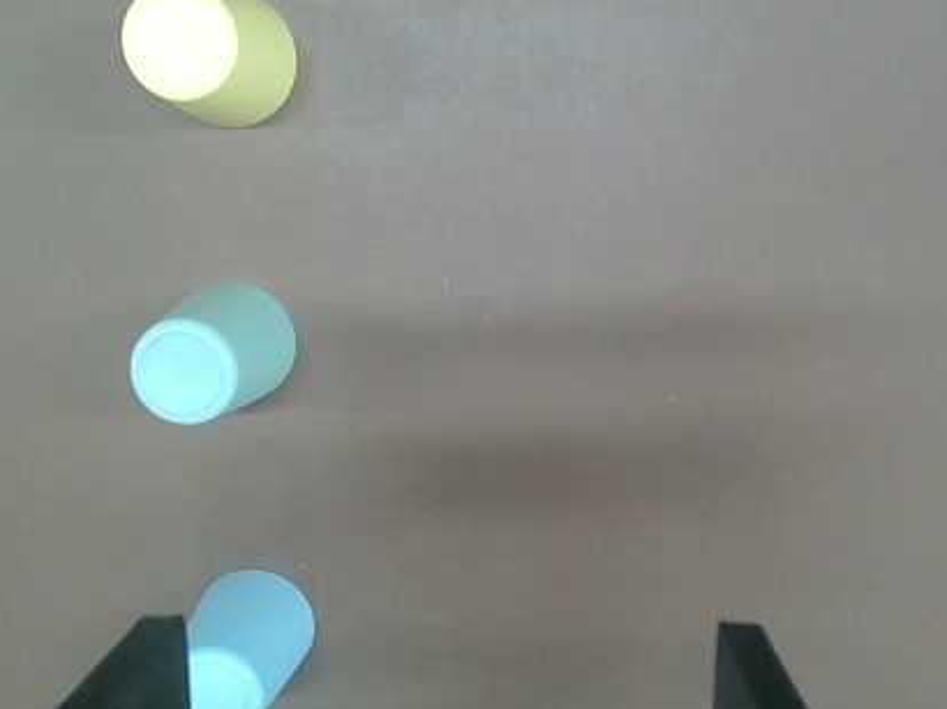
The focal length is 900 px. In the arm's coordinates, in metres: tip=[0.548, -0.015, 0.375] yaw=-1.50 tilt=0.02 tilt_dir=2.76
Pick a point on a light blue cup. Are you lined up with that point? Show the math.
Light blue cup: pixel (220, 349)
Spot straight below the gripper: (503, 331)
Error right in the image ≈ -0.142 m
Error up in the image ≈ 0.005 m (measured parallel to the ground, though from here the point appears below the landing spot)
Image right, in the arm's axes = (cos(yaw), sin(yaw)) = (cos(-1.50), sin(-1.50)) = (0.071, -0.997)
Image up, in the arm's axes = (-sin(yaw), cos(yaw)) = (0.997, 0.071)
Move = error right * image right + error up * image up = -0.142 * (0.071, -0.997) + 0.005 * (0.997, 0.071) = (-0.005, 0.142) m
New position = tip + move = (0.548, -0.015) + (-0.005, 0.142) = (0.543, 0.127) m
Length of the move = sqrt((-0.005)^2 + 0.142^2) = 0.142 m
Lined up (within 0.02 m)? 0.142 >= 0.02, so no
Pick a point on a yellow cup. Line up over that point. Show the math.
Yellow cup: pixel (209, 49)
Spot straight below the gripper: (503, 331)
Error right in the image ≈ -0.137 m
Error up in the image ≈ 0.153 m
Image right, in the arm's axes = (cos(yaw), sin(yaw)) = (cos(-1.50), sin(-1.50)) = (0.071, -0.997)
Image up, in the arm's axes = (-sin(yaw), cos(yaw)) = (0.997, 0.071)
Move = error right * image right + error up * image up = -0.137 * (0.071, -0.997) + 0.153 * (0.997, 0.071) = (0.143, 0.147) m
New position = tip + move = (0.548, -0.015) + (0.143, 0.147) = (0.691, 0.132) m
Length of the move = sqrt(0.143^2 + 0.147^2) = 0.205 m
Lined up already (within 0.02 m)? 0.205 >= 0.02, so no
